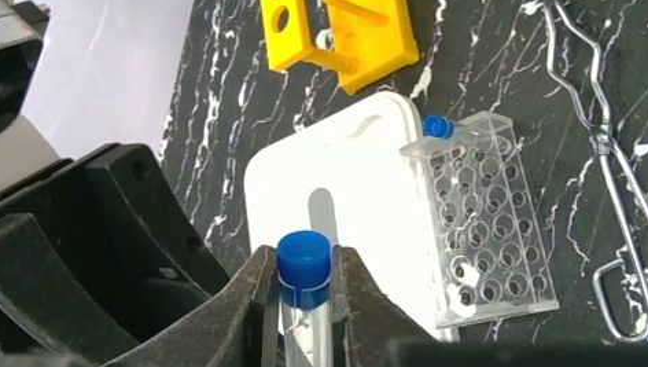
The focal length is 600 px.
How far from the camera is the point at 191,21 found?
73.2 cm

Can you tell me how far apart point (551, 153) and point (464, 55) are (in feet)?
0.337

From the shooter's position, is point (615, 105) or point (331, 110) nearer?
point (615, 105)

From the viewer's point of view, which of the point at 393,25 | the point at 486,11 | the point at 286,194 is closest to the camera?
the point at 486,11

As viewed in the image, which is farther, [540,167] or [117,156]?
[540,167]

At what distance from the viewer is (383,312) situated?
97mm

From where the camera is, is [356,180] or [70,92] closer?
[356,180]

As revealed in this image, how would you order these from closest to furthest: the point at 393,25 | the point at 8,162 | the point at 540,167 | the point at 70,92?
1. the point at 8,162
2. the point at 540,167
3. the point at 393,25
4. the point at 70,92

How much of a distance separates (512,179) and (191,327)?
346 millimetres

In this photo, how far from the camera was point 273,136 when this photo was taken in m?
0.601

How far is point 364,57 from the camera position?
19.53 inches

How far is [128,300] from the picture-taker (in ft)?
0.670

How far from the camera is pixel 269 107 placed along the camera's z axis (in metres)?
0.609

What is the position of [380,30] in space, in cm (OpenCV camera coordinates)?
(4.7, -12.4, 48.5)

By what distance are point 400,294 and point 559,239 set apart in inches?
4.98

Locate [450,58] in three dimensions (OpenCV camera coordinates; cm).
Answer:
(9.7, -9.5, 45.1)

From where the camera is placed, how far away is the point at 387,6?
48.2cm

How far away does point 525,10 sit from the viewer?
1.339 ft

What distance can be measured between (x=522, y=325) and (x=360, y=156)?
0.185m

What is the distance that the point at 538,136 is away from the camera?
0.395m

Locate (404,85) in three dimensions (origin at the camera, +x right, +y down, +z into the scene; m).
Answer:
(0.066, -0.079, 0.482)

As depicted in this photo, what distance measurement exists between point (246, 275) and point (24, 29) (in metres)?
0.103

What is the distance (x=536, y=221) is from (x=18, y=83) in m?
0.317
